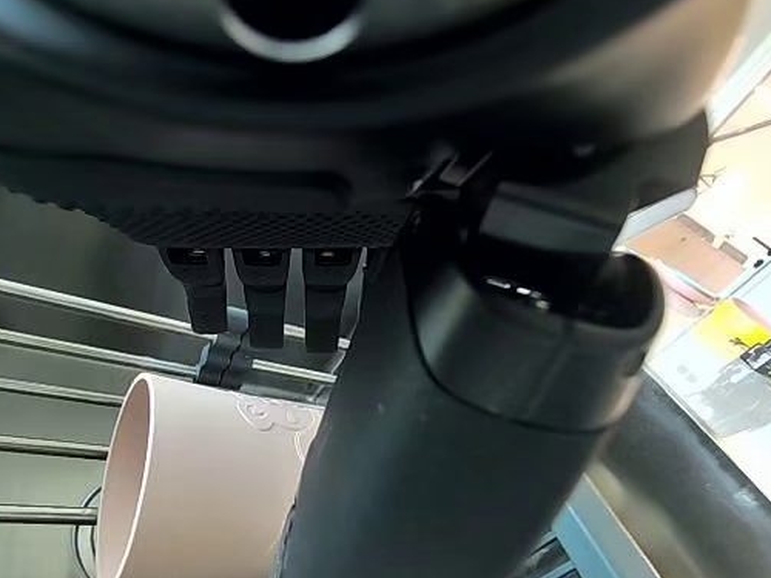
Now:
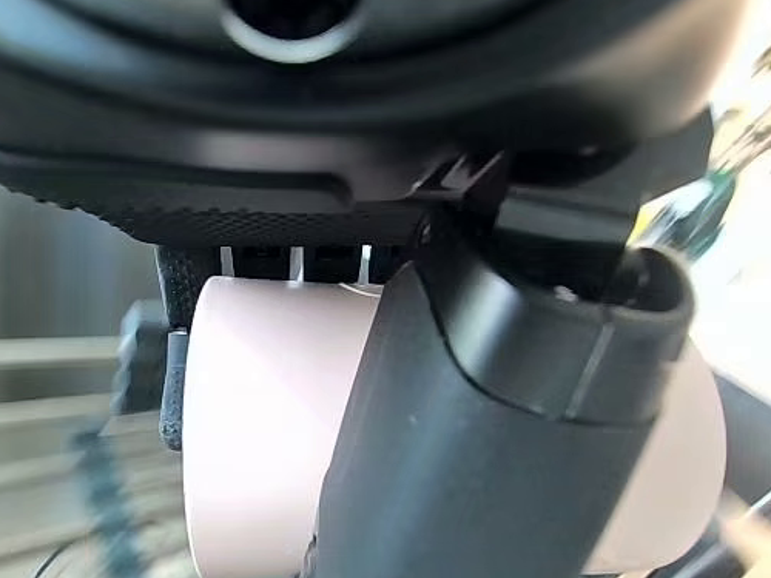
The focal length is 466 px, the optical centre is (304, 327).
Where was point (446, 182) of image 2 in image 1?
on the gripper
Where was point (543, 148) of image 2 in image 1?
on the gripper
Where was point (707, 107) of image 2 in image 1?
on the gripper
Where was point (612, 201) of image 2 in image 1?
on the gripper
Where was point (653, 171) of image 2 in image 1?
on the gripper
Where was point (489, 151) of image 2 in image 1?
on the gripper
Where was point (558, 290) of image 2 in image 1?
on the gripper
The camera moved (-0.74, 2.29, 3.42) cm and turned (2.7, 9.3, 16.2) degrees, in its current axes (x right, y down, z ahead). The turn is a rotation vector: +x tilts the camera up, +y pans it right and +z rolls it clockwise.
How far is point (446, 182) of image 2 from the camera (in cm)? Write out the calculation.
Match in image 1: it moves with the camera, so can't triangulate
Depth ≈ 5.8 cm
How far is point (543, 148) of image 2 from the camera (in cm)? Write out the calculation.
Match in image 1: it moves with the camera, so can't triangulate
Depth ≈ 5.0 cm
